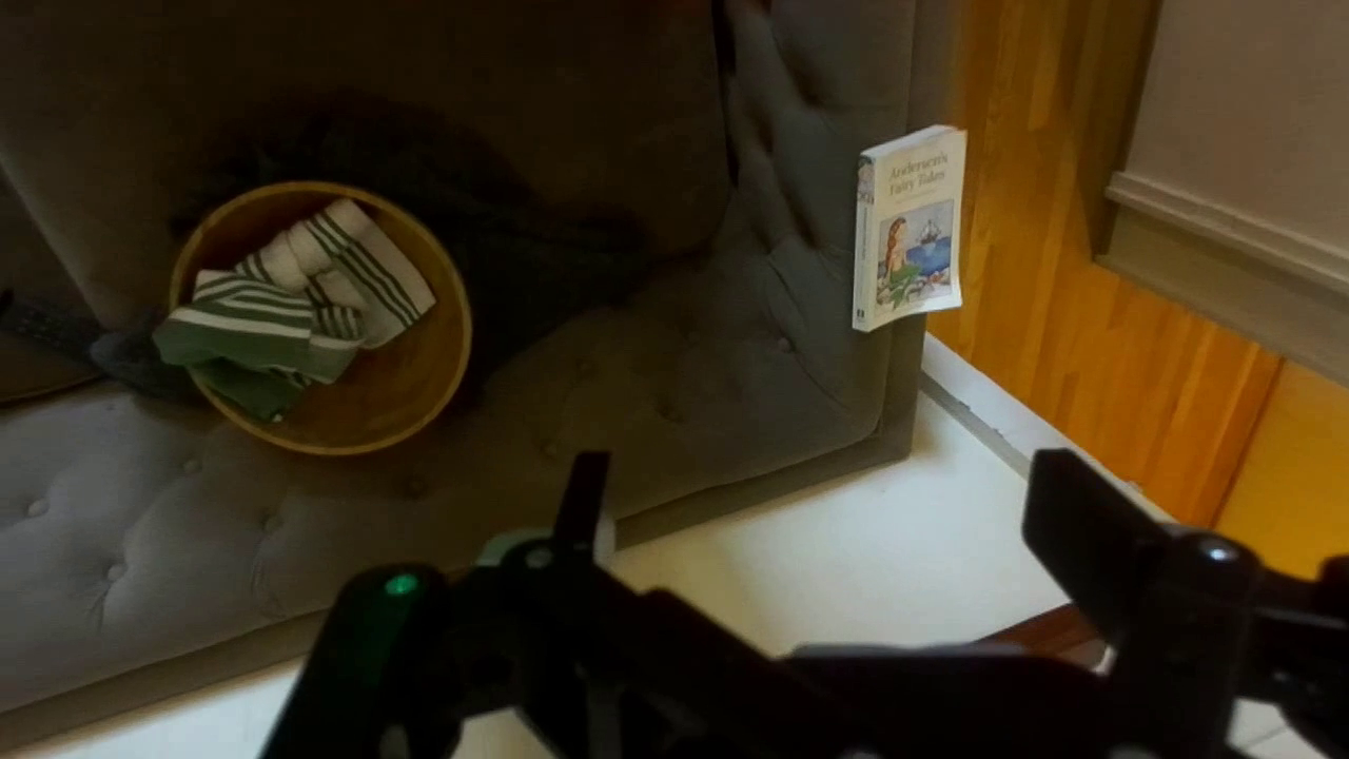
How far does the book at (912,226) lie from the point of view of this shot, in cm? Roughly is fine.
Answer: 84 centimetres
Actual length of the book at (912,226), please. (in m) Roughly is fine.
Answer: 0.21 metres
